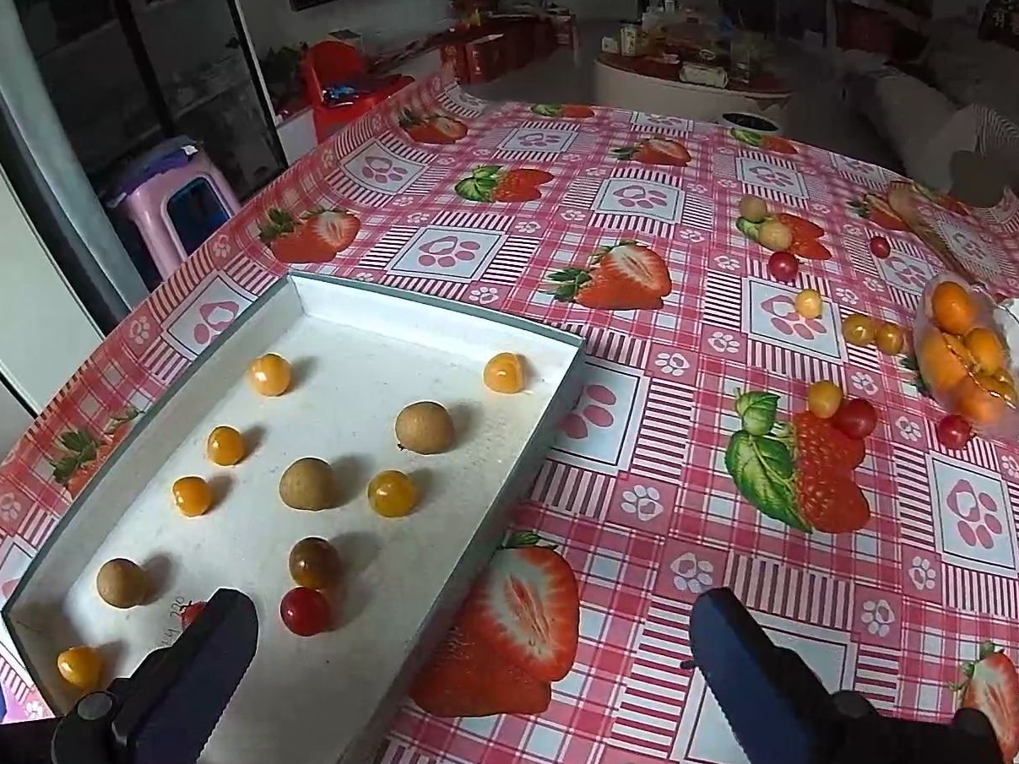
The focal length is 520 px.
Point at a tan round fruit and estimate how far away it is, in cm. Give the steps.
Pixel: (425, 428)
Opposite edges: (395, 427), (453, 427)
Size in pixels = 453 − 395 = 58 px
Real size ≈ 2.8 cm
Depth = focal length × real size / size in pixels = 520 × 2.8 / 58 = 25.1 cm
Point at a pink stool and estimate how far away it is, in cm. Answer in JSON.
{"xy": [172, 192], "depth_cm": 110.6}
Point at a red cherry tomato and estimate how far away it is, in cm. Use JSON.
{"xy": [304, 610], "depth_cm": 19.6}
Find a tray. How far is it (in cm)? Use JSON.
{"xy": [313, 706], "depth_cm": 18.8}
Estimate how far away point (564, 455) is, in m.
0.251
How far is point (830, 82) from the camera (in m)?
2.203
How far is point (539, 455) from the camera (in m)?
0.232
